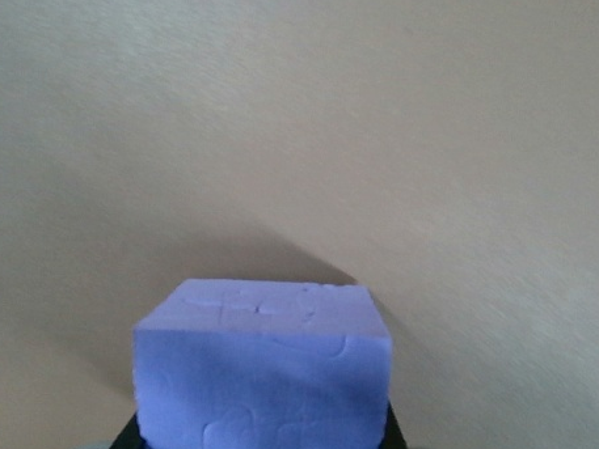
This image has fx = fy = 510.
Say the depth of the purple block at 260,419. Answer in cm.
11.6 cm
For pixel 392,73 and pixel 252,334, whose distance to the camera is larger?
pixel 392,73
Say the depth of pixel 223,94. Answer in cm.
17.3 cm
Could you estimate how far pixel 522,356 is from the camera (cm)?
18.0 cm
